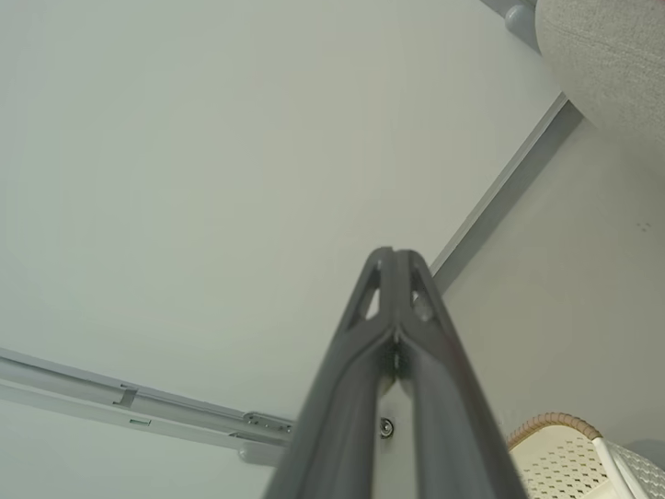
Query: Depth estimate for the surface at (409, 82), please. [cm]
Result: ~65.6 cm.
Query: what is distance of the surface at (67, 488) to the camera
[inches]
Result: ~30.3 in.
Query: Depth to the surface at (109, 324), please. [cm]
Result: ~82.4 cm.
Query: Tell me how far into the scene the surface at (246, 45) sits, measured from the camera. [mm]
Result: ~630 mm.
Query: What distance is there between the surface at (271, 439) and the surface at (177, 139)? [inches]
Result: ~23.6 in.
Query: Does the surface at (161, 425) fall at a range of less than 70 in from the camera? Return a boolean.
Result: True
